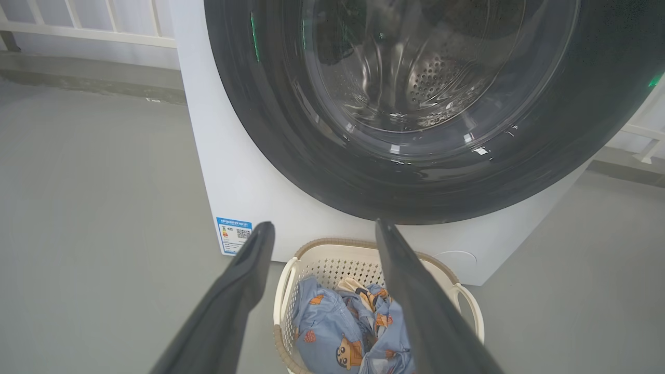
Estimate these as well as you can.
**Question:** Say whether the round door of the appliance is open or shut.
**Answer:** Shut

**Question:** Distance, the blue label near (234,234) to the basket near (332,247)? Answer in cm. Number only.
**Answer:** 19.0

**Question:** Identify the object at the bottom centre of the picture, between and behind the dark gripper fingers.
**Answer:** It is a cream-coloured laundry basket with blue patterned fabric inside.

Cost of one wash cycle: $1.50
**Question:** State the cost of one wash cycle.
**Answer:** $1.50

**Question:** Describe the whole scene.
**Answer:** A white front-loading machine with a large dark-rimmed round door stands on a grey floor. In front of it is a cream basket holding blue patterned fabric, with two dark gripper fingers reaching in from the bottom of the view. Pale railings are visible in the background.

